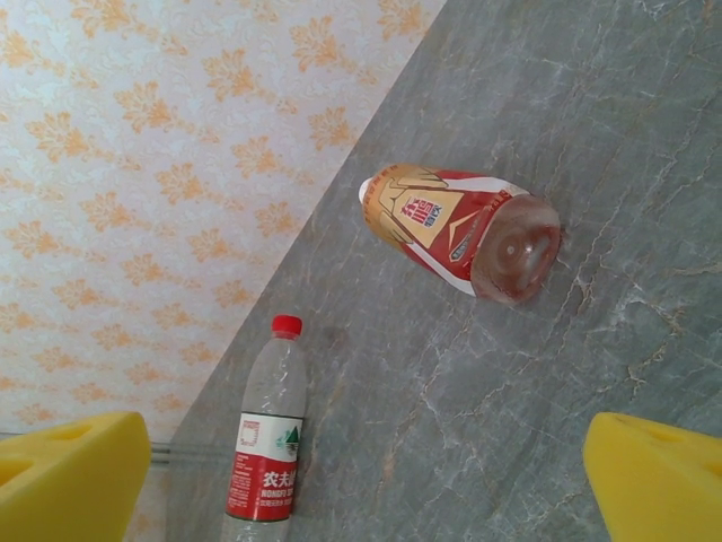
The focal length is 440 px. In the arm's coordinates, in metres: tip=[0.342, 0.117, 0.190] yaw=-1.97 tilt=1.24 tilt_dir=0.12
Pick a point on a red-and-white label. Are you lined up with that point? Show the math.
Red-and-white label: at (265, 440)
Spot straight below the gripper: (713, 469)
Error right in the image ≈ -0.326 m
Error up in the image ≈ 0.043 m
Image right, in the arm's axes = (cos(yaw), sin(yaw)) = (cos(-1.97), sin(-1.97)) = (-0.389, -0.921)
Image up, in the arm's axes = (-sin(yaw), cos(yaw)) = (0.921, -0.389)
Move = error right * image right + error up * image up = -0.326 * (-0.389, -0.921) + 0.043 * (0.921, -0.389) = (0.166, 0.284) m
New position = tip + move = (0.342, 0.117) + (0.166, 0.284) = (0.508, 0.401) m
Length of the move = sqrt(0.166^2 + 0.284^2) = 0.329 m
Lined up (within 0.02 m)? 0.329 >= 0.02, so no
